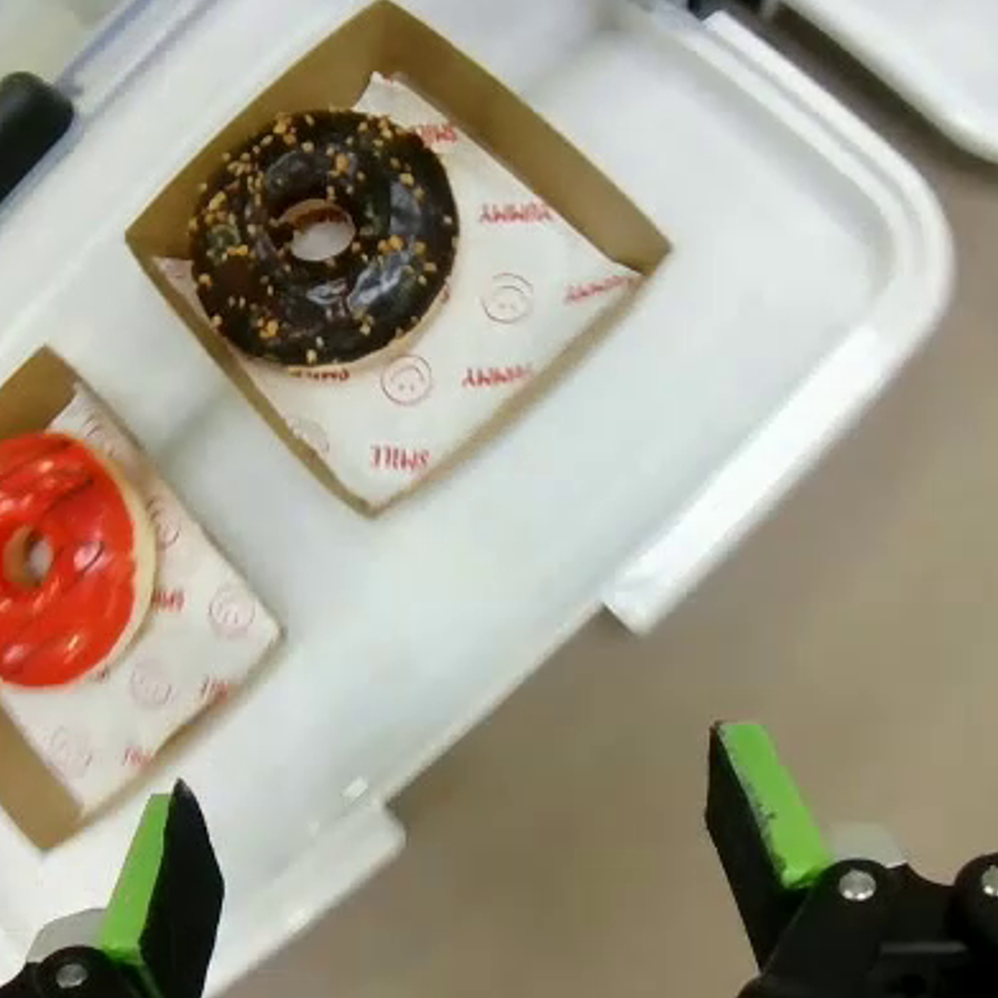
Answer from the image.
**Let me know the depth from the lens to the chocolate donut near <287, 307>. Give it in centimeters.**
about 29.9 centimeters

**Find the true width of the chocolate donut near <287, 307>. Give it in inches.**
about 3.5 inches

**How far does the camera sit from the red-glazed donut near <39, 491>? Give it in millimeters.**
about 310 millimeters

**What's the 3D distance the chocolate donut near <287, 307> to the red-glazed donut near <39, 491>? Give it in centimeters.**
about 10.7 centimeters

